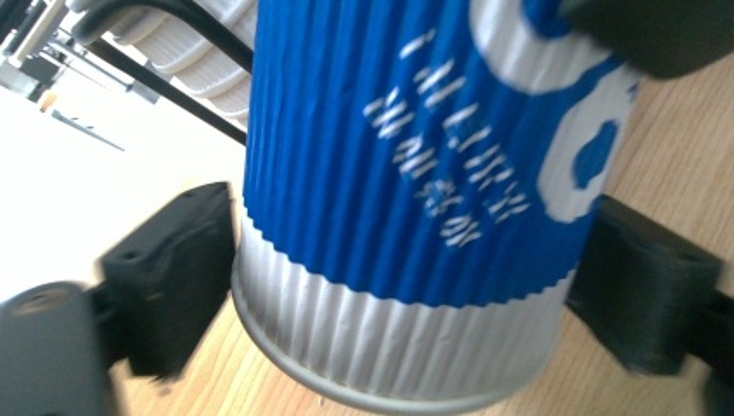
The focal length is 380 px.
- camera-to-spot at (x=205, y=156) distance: 33 centimeters
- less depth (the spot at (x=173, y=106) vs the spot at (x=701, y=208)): the spot at (x=701, y=208)
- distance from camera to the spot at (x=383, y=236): 6 centimeters
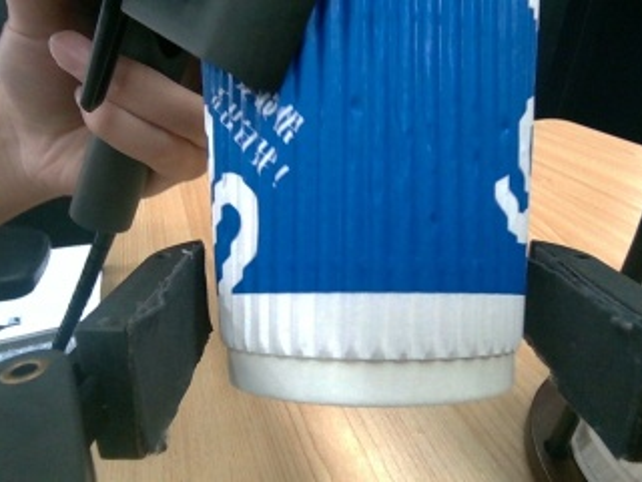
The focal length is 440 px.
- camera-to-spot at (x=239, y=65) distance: 7 centimeters
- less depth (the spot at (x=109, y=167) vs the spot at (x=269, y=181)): the spot at (x=269, y=181)
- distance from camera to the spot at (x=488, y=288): 7 centimeters
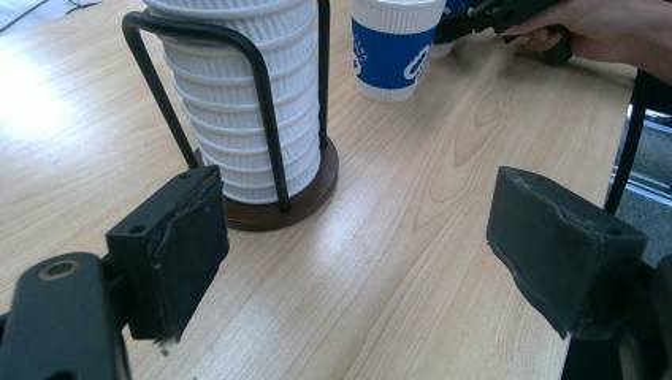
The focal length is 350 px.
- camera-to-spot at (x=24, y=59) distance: 36 centimeters
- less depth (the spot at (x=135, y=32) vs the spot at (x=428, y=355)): the spot at (x=135, y=32)
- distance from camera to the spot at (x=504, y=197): 9 centimeters
